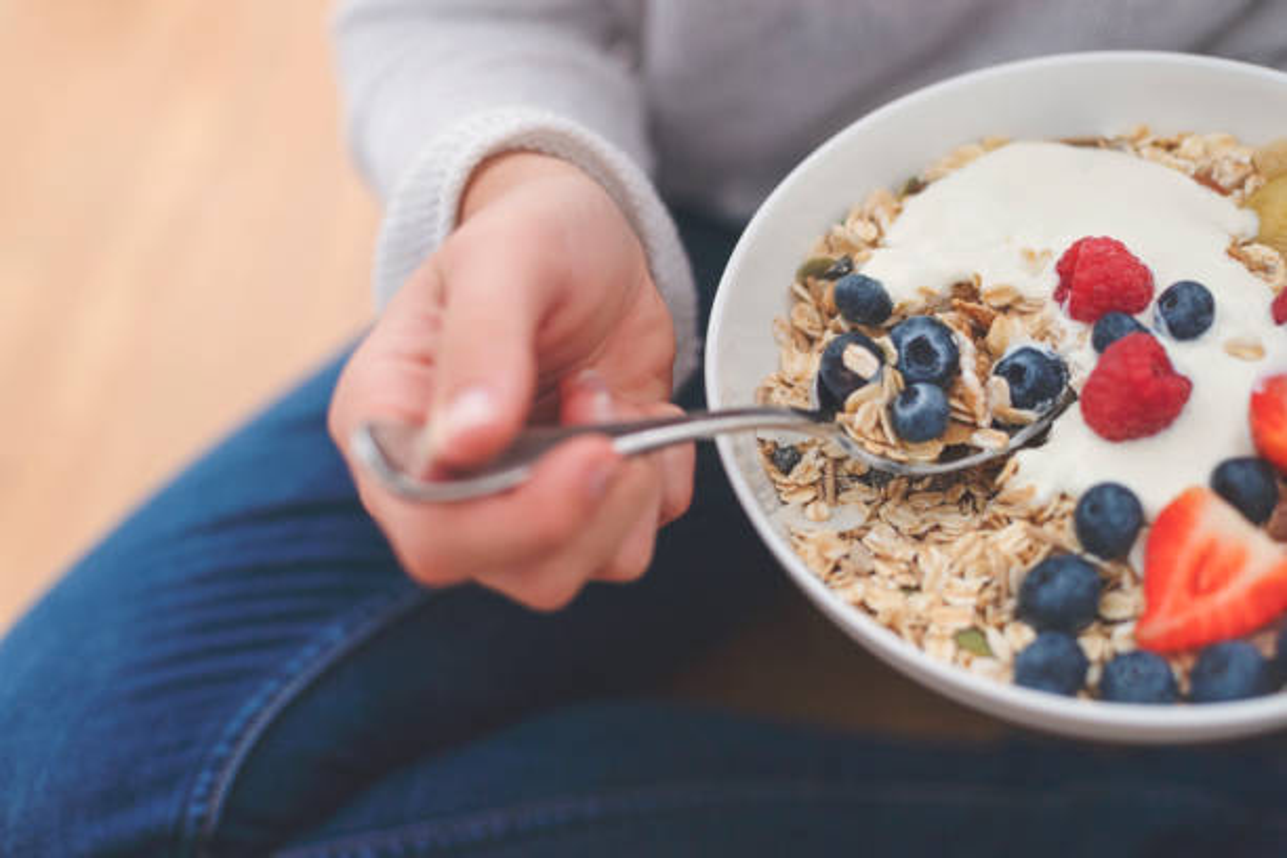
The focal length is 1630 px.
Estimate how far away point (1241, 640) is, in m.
0.35
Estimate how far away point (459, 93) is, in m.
0.49
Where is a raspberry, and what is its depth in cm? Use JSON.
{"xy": [1134, 390], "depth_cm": 35.6}
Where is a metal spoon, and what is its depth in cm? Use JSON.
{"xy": [638, 438], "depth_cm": 35.4}
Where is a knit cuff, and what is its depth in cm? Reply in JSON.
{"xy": [552, 137], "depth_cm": 44.4}
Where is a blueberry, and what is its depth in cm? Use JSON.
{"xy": [1229, 673], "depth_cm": 34.2}
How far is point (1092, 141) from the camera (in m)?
0.41
